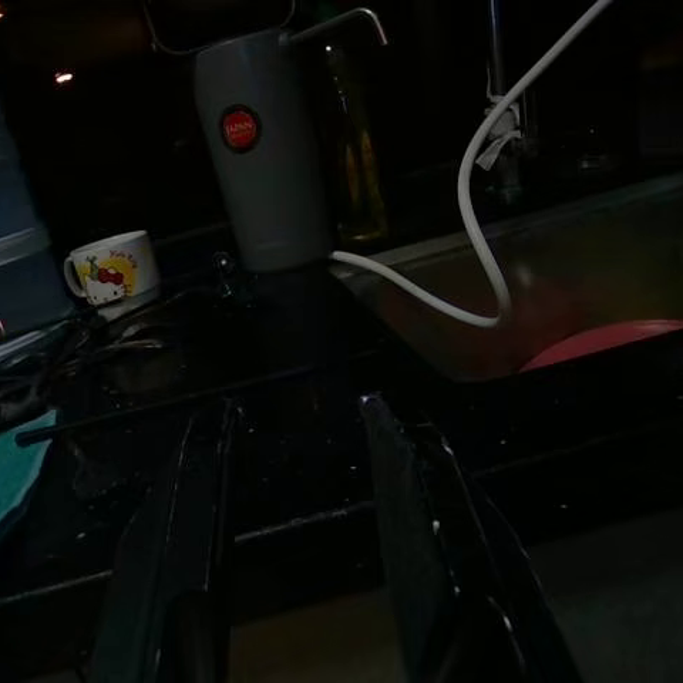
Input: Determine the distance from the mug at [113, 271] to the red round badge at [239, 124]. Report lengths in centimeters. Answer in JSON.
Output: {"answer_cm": 20.6}
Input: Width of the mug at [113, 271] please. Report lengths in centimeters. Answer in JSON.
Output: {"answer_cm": 7.9}
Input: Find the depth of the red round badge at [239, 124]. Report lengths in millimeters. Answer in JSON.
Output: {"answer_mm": 613}
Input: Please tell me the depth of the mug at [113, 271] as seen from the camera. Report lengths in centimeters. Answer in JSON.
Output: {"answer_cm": 62.4}
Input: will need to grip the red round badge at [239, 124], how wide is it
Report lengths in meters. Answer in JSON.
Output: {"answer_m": 0.042}
